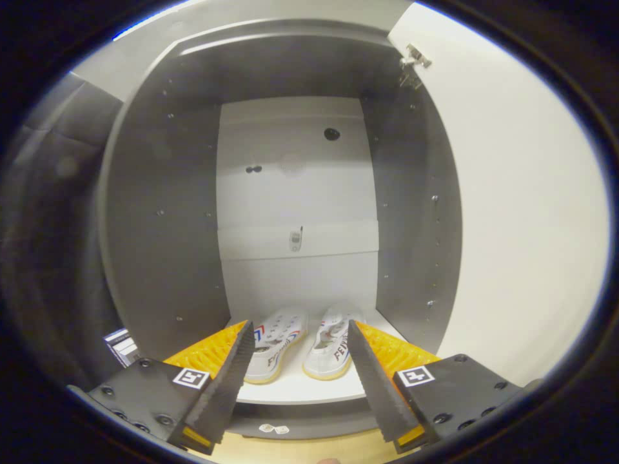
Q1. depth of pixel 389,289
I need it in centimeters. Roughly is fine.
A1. Depth: 38 cm.

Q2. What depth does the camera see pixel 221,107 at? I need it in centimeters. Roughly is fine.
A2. Depth: 41 cm.

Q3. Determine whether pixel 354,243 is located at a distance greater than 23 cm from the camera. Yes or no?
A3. yes

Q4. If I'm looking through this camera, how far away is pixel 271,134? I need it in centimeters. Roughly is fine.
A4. Somewhere near 42 cm.

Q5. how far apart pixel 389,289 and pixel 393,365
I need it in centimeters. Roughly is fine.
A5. Estimated: 33 cm.

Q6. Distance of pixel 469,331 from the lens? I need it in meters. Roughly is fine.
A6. Depth: 0.15 m.

